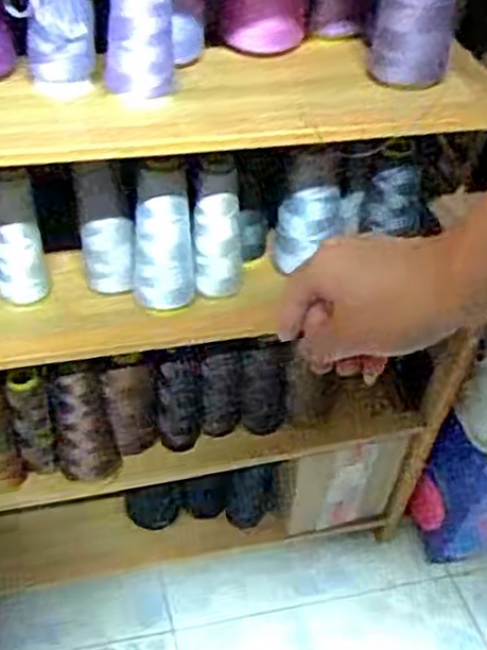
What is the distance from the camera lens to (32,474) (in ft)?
2.080

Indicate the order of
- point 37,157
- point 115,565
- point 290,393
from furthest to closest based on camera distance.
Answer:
point 115,565 > point 290,393 > point 37,157

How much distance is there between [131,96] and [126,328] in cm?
16.0

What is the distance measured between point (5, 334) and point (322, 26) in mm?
302

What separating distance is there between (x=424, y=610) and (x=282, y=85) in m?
0.536

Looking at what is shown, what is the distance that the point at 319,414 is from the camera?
689 millimetres

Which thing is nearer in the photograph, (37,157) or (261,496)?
(37,157)

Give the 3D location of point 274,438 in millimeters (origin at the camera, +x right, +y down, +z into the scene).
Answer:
(26, 98, 686)

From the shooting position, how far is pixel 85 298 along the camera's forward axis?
576mm

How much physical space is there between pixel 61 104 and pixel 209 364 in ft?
0.811

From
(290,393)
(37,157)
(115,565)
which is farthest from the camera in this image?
(115,565)

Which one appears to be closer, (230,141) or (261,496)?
(230,141)

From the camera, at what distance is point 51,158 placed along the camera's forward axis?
0.417 meters

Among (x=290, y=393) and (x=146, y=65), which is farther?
(x=290, y=393)

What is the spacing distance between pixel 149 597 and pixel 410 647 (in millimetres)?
254

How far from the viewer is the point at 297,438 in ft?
2.256

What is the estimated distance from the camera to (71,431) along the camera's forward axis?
604mm

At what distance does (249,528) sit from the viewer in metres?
0.787

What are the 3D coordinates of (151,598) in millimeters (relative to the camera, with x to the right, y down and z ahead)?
(-92, 271, 777)

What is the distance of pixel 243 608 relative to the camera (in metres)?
0.765

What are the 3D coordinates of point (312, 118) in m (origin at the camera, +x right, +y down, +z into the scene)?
(0.040, -0.121, 0.464)

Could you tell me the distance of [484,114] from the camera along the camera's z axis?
48.6 cm
